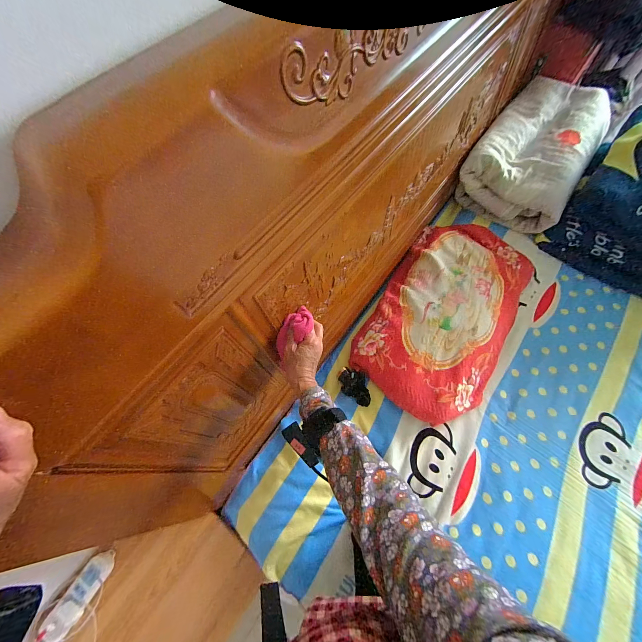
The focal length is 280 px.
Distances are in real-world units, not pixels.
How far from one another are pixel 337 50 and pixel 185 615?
3.590 feet

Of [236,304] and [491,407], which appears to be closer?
[236,304]

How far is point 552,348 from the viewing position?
2.714 feet

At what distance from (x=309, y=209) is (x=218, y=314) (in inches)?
7.75

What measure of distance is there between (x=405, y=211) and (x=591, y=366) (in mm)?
697

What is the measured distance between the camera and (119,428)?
320mm

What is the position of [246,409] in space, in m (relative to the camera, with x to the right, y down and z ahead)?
(-0.151, 0.180, 0.559)

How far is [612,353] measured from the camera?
0.80 metres

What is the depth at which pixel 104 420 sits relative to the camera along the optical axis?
0.30 metres

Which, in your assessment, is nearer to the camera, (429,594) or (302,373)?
(429,594)

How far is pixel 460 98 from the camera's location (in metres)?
0.64

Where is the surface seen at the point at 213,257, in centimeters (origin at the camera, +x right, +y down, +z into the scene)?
(-11.9, -7.0, 30.7)

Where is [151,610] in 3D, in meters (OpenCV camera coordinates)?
(-0.399, 0.680, 0.648)

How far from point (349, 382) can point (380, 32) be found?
684mm

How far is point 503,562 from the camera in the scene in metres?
0.62

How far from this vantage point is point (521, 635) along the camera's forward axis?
176 mm

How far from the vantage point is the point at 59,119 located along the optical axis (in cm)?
20.5

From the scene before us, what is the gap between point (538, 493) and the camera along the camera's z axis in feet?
2.22

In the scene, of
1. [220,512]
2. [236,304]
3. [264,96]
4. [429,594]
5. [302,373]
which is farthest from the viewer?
[220,512]

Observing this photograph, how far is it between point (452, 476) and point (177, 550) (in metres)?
0.72

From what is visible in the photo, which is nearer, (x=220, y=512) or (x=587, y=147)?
(x=220, y=512)

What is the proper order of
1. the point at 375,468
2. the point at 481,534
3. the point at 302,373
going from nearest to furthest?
the point at 375,468, the point at 302,373, the point at 481,534

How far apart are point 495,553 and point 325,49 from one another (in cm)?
96.4
